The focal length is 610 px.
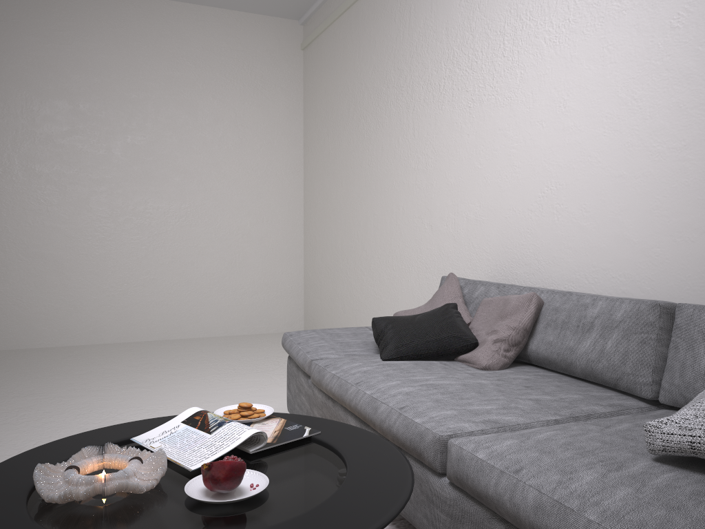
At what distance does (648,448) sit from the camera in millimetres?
1358

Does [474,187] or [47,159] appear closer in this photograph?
[474,187]

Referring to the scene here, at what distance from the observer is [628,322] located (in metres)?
2.04

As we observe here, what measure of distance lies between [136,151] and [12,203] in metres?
1.13

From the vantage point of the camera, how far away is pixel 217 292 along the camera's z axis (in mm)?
6038

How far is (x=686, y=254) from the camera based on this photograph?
7.39ft

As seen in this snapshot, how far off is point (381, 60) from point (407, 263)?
158 cm

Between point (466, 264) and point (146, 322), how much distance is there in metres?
3.52

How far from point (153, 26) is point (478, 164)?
3855mm

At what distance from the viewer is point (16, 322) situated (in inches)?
209

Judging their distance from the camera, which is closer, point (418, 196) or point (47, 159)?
point (418, 196)

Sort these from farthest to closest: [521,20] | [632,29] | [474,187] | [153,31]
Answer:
[153,31], [474,187], [521,20], [632,29]

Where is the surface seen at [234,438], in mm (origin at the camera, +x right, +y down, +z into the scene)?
(-337, 410, 1443)

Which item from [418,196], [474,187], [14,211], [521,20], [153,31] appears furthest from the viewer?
[153,31]

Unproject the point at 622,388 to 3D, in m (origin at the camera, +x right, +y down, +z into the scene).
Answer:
(0.83, 0.42, 2.05)

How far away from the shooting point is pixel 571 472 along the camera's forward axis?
132 cm

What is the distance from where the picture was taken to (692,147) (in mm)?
2222

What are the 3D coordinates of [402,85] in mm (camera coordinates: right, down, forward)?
(179, -1264, 4298)

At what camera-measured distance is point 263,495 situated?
48.2 inches

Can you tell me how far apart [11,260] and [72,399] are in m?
2.27

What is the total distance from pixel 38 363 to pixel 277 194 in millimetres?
2666

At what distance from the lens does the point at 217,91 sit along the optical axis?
596cm

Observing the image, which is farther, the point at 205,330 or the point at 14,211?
the point at 205,330
